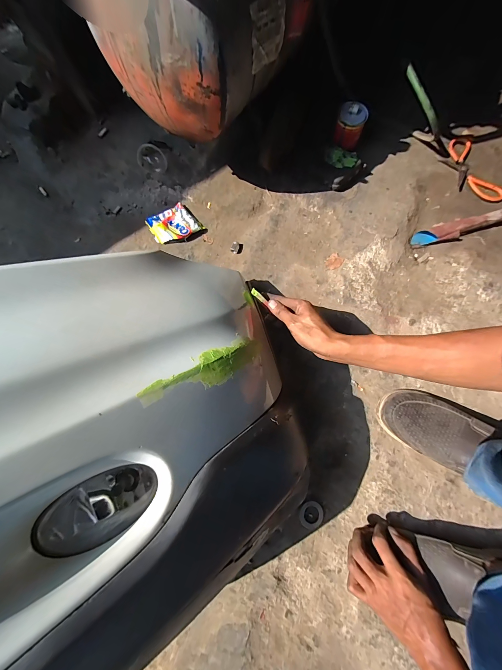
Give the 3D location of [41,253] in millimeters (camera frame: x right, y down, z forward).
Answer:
(-527, -206, 656)

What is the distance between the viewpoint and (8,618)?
176 mm

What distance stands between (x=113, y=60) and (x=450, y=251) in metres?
0.782

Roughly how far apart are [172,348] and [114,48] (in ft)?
1.660

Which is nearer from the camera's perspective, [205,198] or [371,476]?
[371,476]

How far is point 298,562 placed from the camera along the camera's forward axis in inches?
17.75

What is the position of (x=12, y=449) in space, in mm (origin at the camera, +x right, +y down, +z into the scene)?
(-170, 81, 185)

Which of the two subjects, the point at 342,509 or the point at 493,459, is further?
the point at 342,509

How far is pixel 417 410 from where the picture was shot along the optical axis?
1.547ft

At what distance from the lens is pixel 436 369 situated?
1.184 feet

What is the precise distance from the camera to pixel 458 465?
1.435 ft

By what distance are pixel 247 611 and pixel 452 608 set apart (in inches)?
12.17

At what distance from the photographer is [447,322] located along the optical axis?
0.569 meters

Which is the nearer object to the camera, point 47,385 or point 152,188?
point 47,385

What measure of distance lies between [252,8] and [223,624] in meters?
0.942

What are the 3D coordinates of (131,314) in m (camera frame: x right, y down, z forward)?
(-0.145, -0.025, 0.317)

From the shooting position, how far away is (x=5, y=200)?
702 millimetres

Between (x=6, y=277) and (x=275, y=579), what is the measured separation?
588mm

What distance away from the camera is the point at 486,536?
44.0 centimetres

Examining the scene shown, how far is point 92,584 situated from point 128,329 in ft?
0.722

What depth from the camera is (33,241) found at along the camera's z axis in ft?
2.178

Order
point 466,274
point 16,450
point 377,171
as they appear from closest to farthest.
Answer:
point 16,450
point 466,274
point 377,171

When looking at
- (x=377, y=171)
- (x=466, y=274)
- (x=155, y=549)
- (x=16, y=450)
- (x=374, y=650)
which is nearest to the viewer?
(x=16, y=450)
